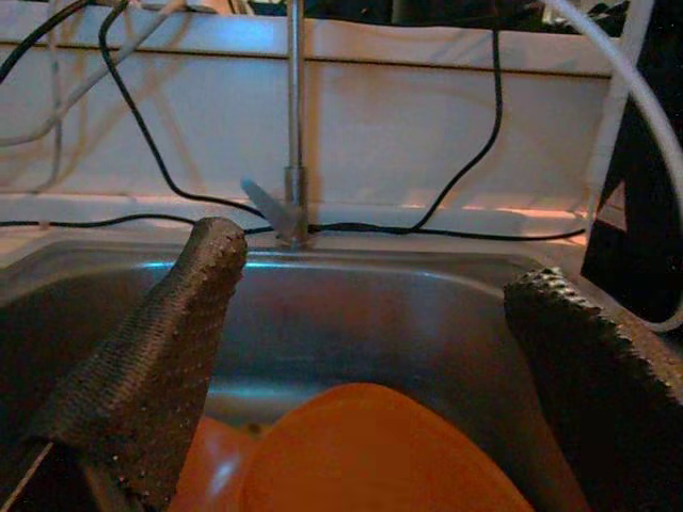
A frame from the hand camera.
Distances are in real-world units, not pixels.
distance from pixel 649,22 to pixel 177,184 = 0.469 m.
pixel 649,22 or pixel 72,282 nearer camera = Pixel 649,22.
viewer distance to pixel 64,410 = 0.054 m.
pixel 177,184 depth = 0.498 m.
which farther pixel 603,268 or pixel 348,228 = Pixel 348,228.
